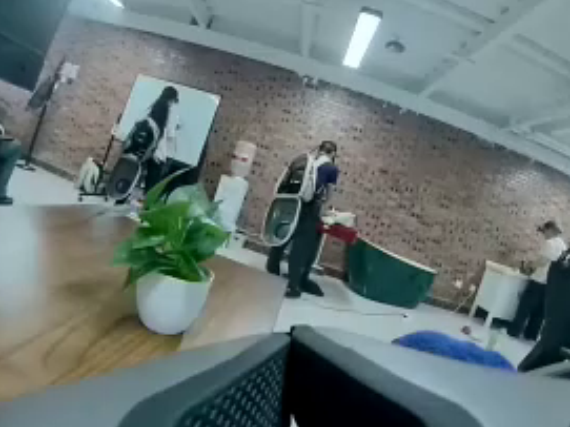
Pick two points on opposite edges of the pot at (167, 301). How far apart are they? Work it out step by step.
Real size: about 8.9 cm
Edge pixels: (137, 306), (207, 300)
Apparent size = sqrt((207 - 137)^2 + (306 - 300)^2) = 70 px
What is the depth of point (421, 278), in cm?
357.4
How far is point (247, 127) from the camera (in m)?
4.076
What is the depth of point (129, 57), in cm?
408.4
